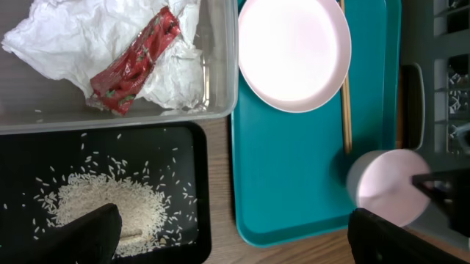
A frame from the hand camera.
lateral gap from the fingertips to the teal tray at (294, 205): 4 in to the right
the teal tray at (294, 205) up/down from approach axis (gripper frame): 8 in down
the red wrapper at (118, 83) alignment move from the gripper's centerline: 5 in to the left and 0 in up
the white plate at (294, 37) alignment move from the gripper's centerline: 3 in to the right and 2 in up
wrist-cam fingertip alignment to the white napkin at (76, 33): 7 in to the left and 2 in up
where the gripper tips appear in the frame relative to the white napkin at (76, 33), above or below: below
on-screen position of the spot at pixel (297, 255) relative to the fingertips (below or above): below
